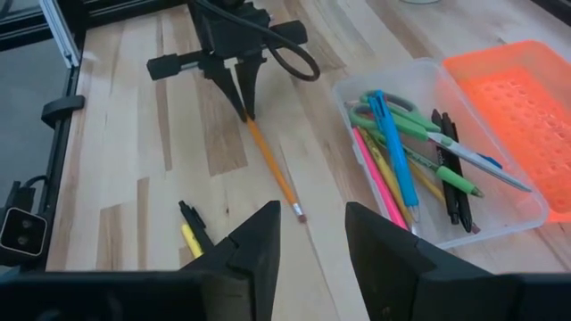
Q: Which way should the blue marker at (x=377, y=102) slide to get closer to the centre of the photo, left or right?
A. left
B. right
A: A. left
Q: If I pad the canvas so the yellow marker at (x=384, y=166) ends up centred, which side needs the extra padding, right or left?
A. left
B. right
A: B. right
